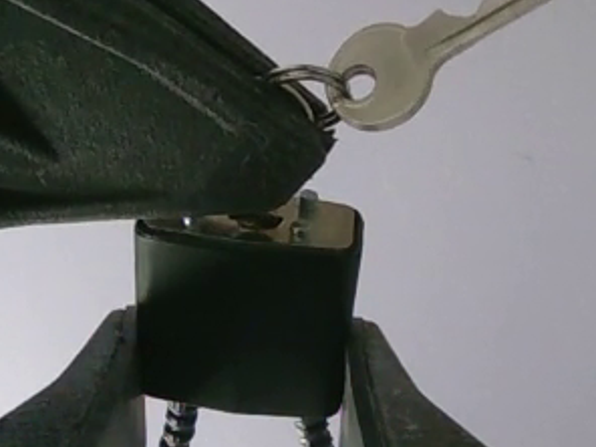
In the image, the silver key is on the right.
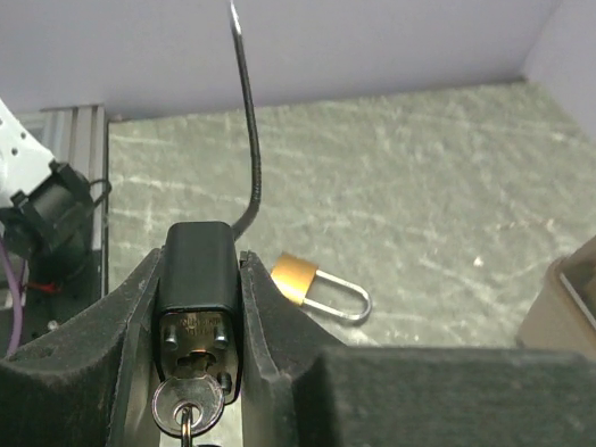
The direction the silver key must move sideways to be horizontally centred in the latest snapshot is right.
